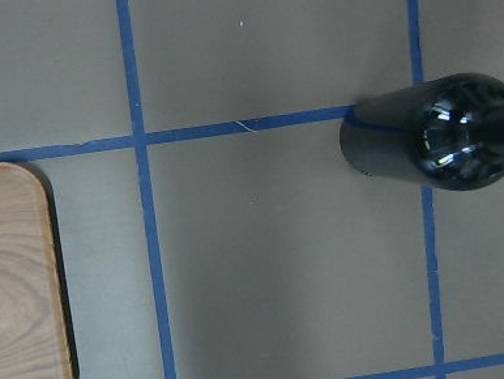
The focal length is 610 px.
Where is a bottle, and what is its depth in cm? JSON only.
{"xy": [455, 132], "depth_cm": 35.2}
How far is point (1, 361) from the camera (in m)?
0.519
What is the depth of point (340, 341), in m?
0.540
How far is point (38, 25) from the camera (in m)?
0.494
